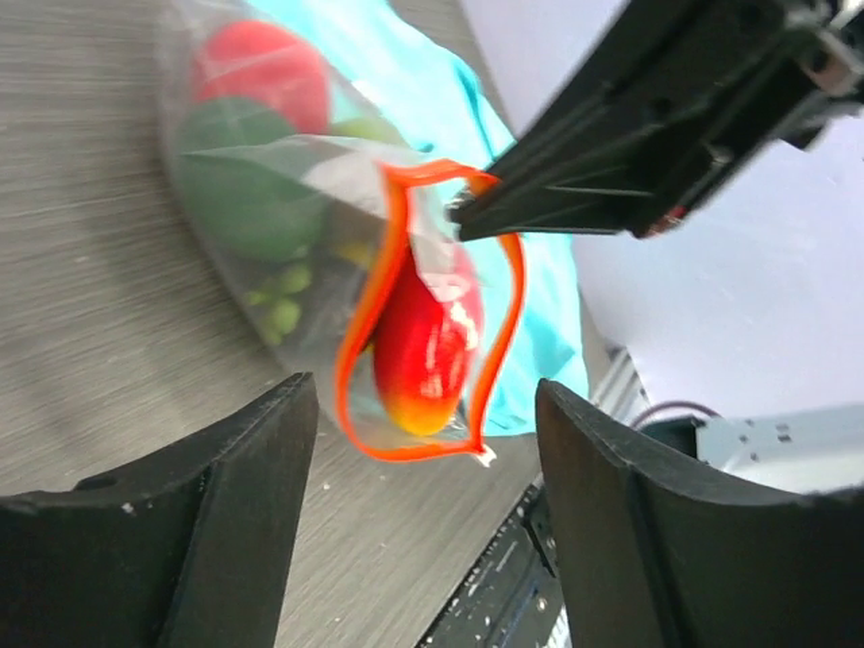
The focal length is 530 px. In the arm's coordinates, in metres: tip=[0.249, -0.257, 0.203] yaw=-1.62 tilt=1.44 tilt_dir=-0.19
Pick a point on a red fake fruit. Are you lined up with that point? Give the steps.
Red fake fruit: at (253, 60)
Where the gripper would land if it went straight down: (145, 479)
Gap right in the picture ≈ -0.035 m (as if seen from straight overhead; perspective puts the point's pixel right of the landing spot)
Gap up in the picture ≈ 0.200 m
Picture right, in the arm's axes = (cos(yaw), sin(yaw)) = (cos(-1.62), sin(-1.62)) = (-0.049, -0.999)
Picture up, in the arm's axes = (-sin(yaw), cos(yaw)) = (0.999, -0.049)
Move = gap right * picture right + gap up * picture up = -0.035 * (-0.049, -0.999) + 0.200 * (0.999, -0.049) = (0.202, 0.025) m
New position = tip + move = (0.249, -0.257) + (0.202, 0.025) = (0.451, -0.232) m
Distance to move = sqrt(0.202^2 + 0.025^2) = 0.204 m
Lined up (within 0.02 m)? 0.204 >= 0.02, so no
